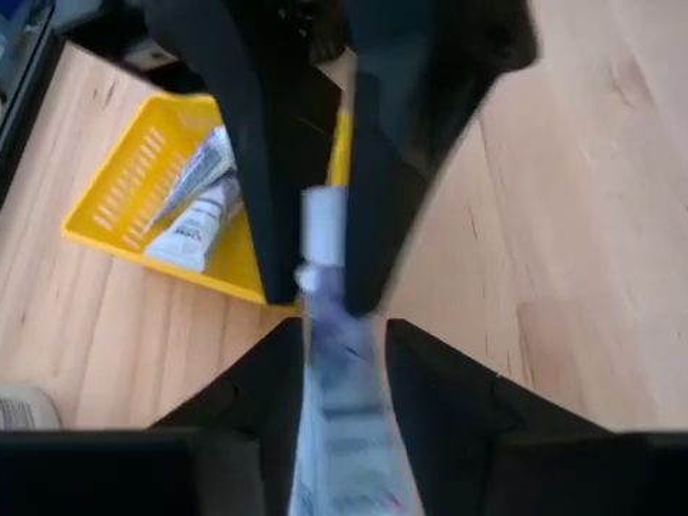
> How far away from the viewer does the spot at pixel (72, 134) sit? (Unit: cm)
roughly 39.4cm
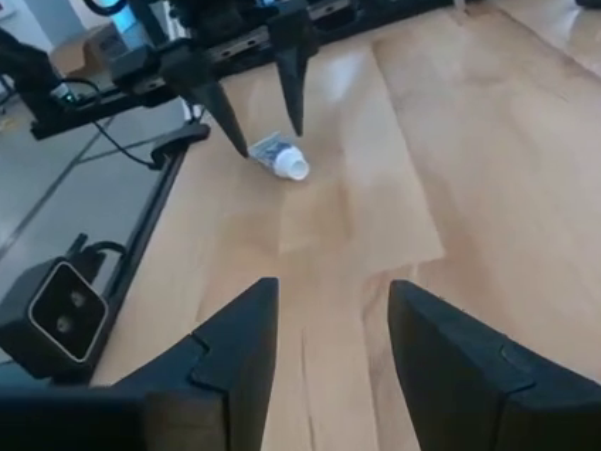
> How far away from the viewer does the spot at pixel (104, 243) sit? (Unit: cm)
roughly 31.1cm
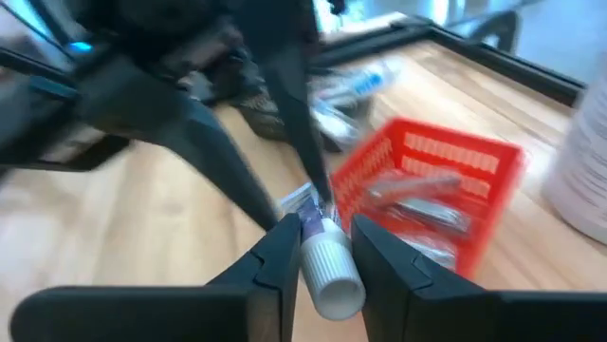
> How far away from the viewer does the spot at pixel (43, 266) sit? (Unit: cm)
roughly 30.7cm
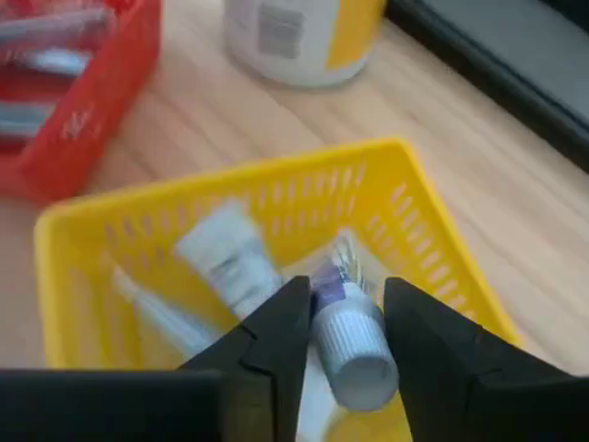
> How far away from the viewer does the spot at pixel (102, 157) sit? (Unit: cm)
roughly 22.6cm
